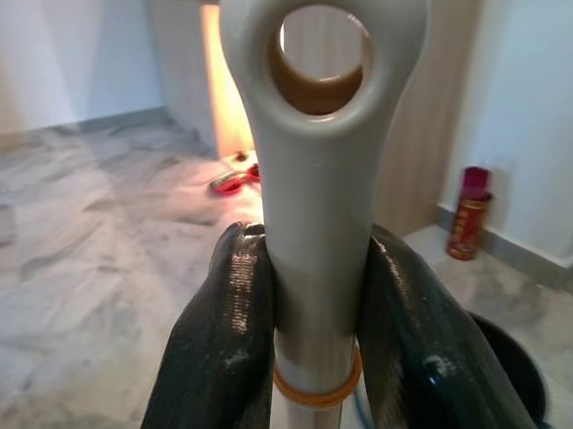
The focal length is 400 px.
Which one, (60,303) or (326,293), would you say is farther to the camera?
(60,303)

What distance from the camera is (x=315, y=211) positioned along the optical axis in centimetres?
6.7

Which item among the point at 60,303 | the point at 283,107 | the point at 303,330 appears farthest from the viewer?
the point at 60,303

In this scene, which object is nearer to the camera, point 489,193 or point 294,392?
point 294,392

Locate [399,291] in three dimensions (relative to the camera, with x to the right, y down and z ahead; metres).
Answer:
(0.019, 0.013, 0.068)

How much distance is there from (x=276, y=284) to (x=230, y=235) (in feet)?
0.048

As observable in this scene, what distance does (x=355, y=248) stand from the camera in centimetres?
7.4

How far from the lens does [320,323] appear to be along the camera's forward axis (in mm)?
84

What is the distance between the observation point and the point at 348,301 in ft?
0.263

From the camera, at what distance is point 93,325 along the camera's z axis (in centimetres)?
106.9

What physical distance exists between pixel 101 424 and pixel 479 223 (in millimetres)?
1137

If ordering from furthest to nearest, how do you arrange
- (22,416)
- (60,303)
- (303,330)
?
(60,303) > (22,416) > (303,330)

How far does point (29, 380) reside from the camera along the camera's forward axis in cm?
93.8

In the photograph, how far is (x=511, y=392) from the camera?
0.063 meters

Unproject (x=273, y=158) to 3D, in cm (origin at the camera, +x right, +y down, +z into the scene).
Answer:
(-0.2, -0.9, 6.6)

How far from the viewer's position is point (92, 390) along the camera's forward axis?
916mm

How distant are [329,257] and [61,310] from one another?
125.9 cm

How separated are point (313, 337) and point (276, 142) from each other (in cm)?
4.6

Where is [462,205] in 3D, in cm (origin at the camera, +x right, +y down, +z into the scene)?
(53.4, -2.8, 120.1)

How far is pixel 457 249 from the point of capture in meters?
1.276

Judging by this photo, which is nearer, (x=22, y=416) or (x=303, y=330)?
(x=303, y=330)

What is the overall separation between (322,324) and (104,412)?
38.99 inches

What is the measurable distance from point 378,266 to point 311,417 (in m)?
0.059
